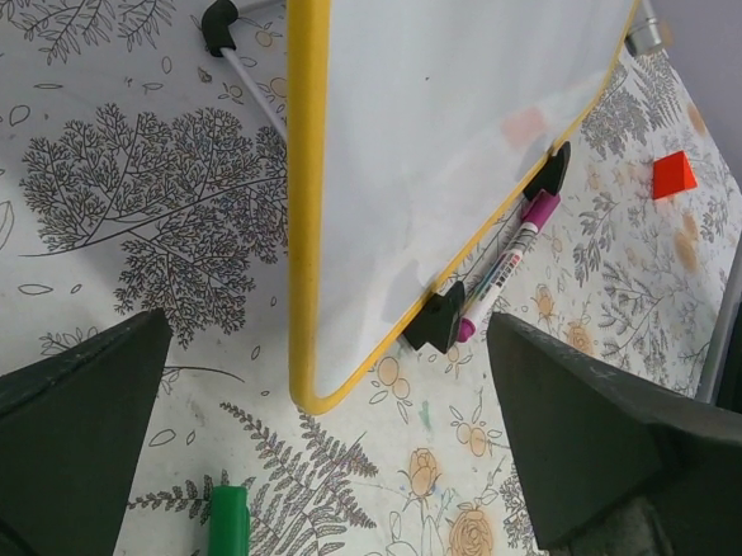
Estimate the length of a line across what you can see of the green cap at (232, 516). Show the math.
Actual span ≈ 1.2 cm
Endpoints: (209, 517), (249, 516)
Span in pixels = √((249 - 209)² + (517 - 516)²) = 40 px
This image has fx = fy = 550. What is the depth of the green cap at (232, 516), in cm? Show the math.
Distance from the camera = focal length · actual span / span in pixels = 550 · 1.2 / 40 = 16.5 cm
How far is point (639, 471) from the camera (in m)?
0.075
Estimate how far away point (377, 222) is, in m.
0.149
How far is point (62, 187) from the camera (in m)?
0.174
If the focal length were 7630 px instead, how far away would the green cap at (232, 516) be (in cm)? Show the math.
Distance from the camera = focal length · actual span / span in pixels = 7630 · 1.2 / 40 = 228.9 cm
